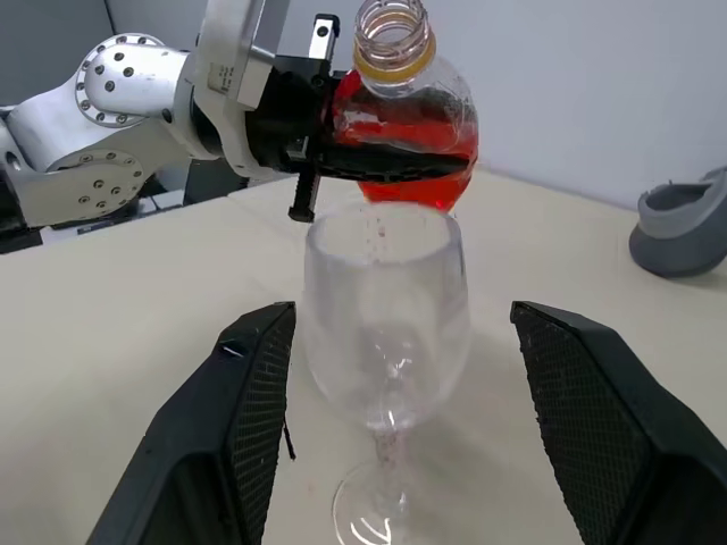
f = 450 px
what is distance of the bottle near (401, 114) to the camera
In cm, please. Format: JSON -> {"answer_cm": 19.8}
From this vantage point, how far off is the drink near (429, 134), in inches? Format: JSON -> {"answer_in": 8.0}
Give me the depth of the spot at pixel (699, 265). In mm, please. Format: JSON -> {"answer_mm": 406}
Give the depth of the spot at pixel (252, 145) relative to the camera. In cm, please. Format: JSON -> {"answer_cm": 22.3}
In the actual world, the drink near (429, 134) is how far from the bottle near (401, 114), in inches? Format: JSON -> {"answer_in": 0.6}
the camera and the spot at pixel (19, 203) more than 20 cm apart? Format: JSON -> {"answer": true}
